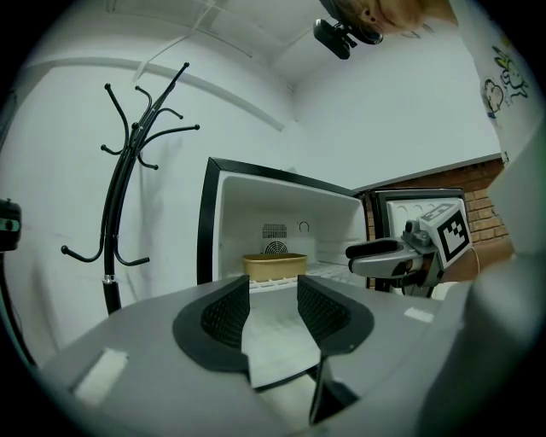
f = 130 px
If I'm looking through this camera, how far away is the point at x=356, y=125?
76.0 centimeters

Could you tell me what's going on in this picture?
A wide-angle view over a gripper's black fingers shows an open, fridge-like white box with a tan tub in it, a black coat stand to the left and another gripper-like device with a square black-and-white marker to the right.

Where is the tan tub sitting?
It is inside the open white compartment with the dark frame.

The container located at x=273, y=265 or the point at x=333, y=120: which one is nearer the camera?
The container located at x=273, y=265

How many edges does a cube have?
Twelve edges

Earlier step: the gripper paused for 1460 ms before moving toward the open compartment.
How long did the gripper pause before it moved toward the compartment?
It paused for 1460 ms.

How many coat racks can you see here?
Just one

